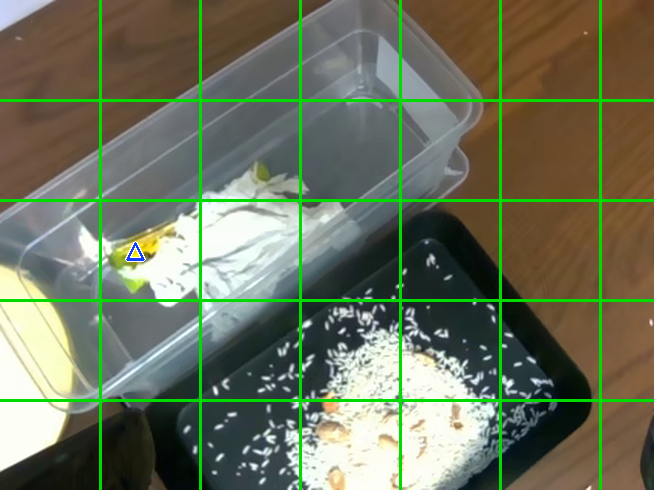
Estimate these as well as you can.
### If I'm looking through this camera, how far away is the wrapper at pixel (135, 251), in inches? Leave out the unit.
14.5

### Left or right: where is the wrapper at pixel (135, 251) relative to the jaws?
left

